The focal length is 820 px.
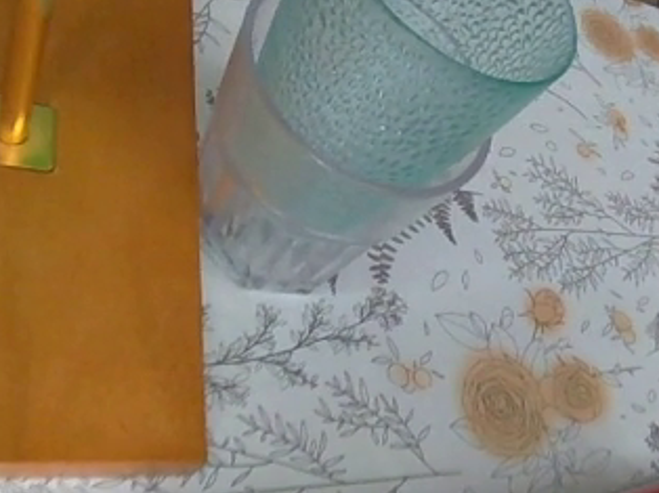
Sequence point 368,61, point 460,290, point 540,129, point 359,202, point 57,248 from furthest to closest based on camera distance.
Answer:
point 540,129 → point 460,290 → point 57,248 → point 359,202 → point 368,61

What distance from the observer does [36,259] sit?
0.833 feet

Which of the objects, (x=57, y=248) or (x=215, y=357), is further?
(x=215, y=357)

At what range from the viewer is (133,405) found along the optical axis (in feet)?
0.80

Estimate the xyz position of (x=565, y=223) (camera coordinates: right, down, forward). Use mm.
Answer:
(115, -11, 391)

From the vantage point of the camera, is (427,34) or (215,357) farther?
(215,357)

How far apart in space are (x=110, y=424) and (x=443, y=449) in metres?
0.12

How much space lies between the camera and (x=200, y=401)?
0.833ft

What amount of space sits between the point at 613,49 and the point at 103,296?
353mm

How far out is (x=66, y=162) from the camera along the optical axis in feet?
0.90

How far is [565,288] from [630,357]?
0.04m

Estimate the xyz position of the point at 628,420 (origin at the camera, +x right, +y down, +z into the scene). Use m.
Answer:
(0.132, 0.077, 0.348)

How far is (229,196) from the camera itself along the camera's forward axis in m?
0.26

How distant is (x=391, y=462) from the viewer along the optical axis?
29.1 centimetres

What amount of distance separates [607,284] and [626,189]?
0.07 meters

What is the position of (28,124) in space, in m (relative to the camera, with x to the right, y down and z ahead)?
(-0.094, -0.038, 0.268)

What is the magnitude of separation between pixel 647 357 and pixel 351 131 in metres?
0.23

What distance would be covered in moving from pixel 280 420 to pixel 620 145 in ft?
0.86

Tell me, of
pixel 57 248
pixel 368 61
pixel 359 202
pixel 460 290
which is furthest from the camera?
pixel 460 290

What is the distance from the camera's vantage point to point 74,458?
0.23 m

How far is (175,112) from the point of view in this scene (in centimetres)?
30.0

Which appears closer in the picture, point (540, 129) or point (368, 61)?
point (368, 61)

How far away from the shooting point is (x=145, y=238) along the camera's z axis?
10.71 inches
